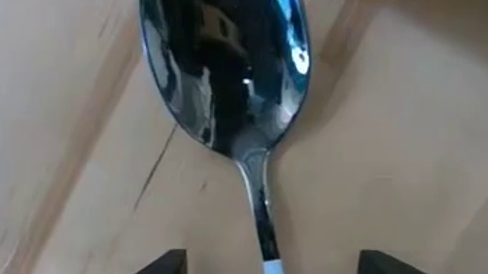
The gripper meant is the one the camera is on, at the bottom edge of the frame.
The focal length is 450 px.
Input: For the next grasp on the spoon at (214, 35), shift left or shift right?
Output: Left.
